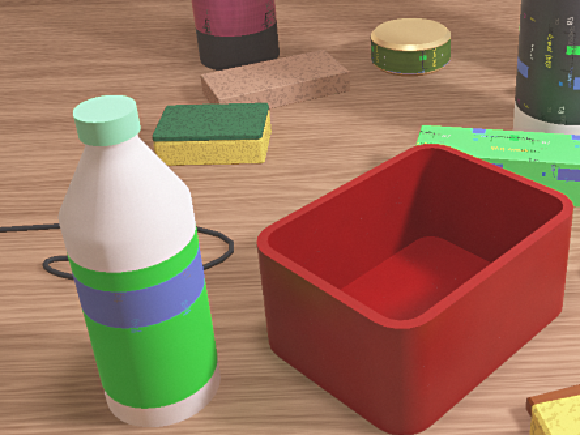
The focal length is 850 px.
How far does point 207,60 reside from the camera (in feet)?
3.020

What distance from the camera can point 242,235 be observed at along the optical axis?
25.71 inches

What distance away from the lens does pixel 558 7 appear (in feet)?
2.056

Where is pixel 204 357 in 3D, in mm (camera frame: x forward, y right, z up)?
(495, -48, -79)

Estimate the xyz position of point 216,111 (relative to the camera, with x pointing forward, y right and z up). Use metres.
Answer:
(0.765, -0.066, 0.094)

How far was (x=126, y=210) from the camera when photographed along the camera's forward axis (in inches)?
16.86

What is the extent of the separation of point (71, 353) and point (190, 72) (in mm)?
433

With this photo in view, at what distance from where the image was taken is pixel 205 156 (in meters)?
0.741

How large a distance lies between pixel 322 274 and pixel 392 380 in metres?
0.125

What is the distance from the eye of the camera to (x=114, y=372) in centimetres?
48.3

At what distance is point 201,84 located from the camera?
2.832 feet

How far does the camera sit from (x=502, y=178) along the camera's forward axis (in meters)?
0.550

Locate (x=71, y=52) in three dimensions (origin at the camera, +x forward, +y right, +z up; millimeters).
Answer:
(987, -247, 187)

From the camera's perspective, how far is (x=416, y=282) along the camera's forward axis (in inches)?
22.91
